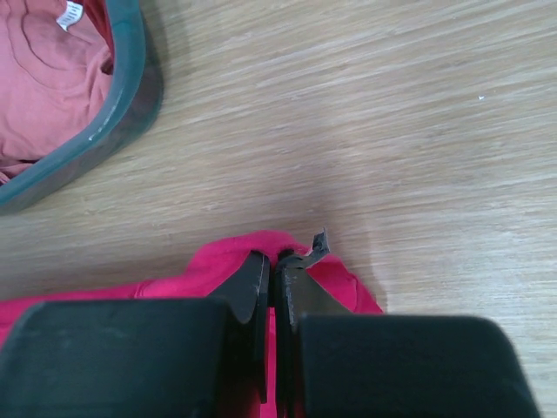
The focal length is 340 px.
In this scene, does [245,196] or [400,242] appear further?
[245,196]

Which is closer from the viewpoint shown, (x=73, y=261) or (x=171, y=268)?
(x=171, y=268)

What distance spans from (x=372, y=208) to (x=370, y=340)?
263 millimetres

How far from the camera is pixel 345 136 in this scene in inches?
11.54

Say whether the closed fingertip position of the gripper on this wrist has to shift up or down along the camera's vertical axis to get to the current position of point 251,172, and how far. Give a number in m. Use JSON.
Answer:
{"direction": "up", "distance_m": 0.052}

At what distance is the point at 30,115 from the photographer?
0.359 metres

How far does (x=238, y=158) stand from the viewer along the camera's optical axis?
32.6 centimetres

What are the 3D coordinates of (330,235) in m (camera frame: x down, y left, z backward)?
(0.023, -0.044, -0.297)

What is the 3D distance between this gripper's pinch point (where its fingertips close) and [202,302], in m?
0.114

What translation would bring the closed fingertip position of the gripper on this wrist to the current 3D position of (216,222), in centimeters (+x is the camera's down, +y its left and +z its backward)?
(-0.4, 5.9, -18.4)

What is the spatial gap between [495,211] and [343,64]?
17.2 centimetres

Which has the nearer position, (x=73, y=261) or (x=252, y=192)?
(x=252, y=192)

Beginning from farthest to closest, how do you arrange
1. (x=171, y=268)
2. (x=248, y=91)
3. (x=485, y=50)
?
(x=171, y=268) > (x=248, y=91) > (x=485, y=50)

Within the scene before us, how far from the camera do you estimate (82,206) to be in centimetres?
39.2

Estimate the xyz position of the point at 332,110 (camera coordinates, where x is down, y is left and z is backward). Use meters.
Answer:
(-0.086, -0.046, -0.297)

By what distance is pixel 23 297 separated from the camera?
0.422 metres

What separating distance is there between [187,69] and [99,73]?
0.085 meters

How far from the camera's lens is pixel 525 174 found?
0.250 meters

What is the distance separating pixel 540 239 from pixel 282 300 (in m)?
0.250

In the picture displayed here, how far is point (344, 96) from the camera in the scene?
0.964 feet

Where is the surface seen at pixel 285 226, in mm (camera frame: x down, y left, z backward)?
(17, -5, -310)

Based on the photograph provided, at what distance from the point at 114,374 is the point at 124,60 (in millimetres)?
296

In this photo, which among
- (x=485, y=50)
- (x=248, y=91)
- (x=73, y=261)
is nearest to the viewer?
(x=485, y=50)

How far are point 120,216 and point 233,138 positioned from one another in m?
0.158

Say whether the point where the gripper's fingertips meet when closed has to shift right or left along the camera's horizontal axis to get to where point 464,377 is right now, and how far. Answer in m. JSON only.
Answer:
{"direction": "right", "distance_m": 0.019}

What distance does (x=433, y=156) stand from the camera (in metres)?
0.270

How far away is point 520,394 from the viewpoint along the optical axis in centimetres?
2.9
